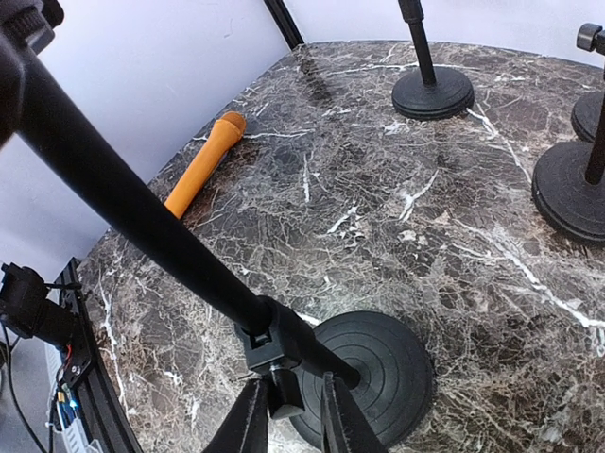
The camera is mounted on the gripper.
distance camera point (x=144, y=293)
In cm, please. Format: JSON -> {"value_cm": 39.0}
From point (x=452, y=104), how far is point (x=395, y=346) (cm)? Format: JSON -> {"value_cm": 28.2}
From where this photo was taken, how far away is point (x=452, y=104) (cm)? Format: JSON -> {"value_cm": 32.8}
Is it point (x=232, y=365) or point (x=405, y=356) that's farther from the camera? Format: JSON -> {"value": "point (x=232, y=365)"}
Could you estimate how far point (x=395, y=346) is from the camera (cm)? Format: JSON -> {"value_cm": 20.6}
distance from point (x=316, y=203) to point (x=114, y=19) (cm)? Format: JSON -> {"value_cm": 52.5}
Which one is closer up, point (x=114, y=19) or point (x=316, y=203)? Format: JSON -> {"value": "point (x=316, y=203)"}
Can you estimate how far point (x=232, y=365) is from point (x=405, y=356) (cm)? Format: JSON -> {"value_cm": 15.6}
